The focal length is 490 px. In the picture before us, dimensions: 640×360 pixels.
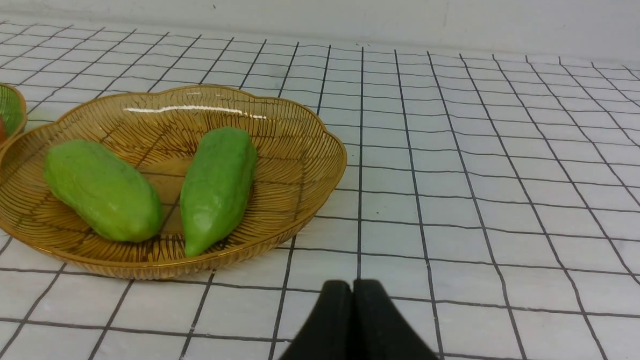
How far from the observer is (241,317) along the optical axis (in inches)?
11.78

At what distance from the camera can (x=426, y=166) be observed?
0.46m

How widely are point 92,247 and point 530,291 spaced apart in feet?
0.98

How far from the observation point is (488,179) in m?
0.45

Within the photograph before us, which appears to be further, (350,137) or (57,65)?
(57,65)

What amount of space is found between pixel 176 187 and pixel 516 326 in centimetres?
27.6

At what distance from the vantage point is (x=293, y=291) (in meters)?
0.32

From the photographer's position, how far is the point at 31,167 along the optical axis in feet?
1.25

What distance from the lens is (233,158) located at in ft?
1.23

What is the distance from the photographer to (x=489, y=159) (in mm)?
477

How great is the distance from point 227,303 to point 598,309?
9.56 inches

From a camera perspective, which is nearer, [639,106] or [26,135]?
[26,135]

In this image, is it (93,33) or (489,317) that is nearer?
(489,317)

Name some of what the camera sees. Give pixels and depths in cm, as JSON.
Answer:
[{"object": "amber plate", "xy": [305, 148], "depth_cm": 44.1}]

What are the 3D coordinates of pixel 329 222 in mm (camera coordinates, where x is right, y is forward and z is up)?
(8, 381, -33)

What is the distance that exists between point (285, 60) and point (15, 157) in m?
0.38

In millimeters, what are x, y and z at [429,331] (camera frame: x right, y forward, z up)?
(68, 297, -94)

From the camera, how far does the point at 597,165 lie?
47.9 centimetres
